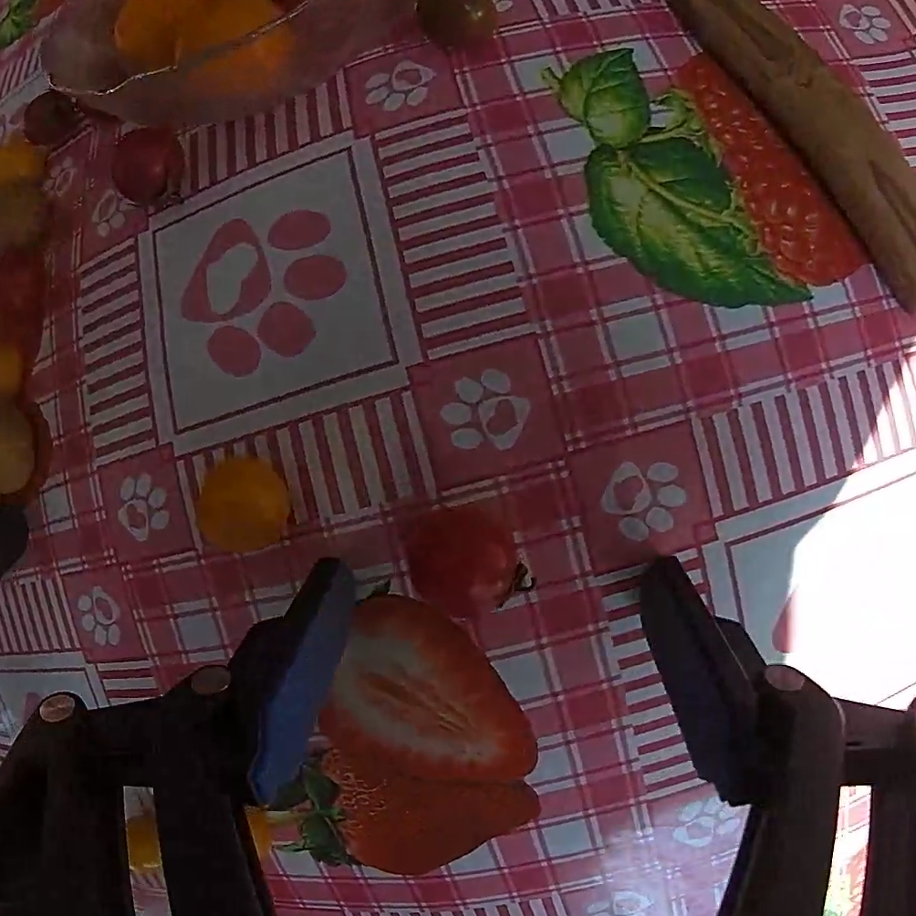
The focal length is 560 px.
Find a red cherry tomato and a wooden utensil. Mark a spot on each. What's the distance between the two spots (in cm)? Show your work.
Red cherry tomato: at (465, 567), depth ≈ 11.2 cm
Wooden utensil: at (820, 114), depth ≈ 11.7 cm
Gap in the image plane ≈ 14.8 cm
Depth gap = 11.7 − 11.2 = 0.5 cm
Straight-line distance = √(gap in the image plane² + depth gap²) = √(14.8² + 0.5²) = 14.8 cm
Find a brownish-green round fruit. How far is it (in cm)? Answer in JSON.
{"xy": [455, 11], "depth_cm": 11.9}
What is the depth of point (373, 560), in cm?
12.7
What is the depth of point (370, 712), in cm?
12.5
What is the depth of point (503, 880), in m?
0.120
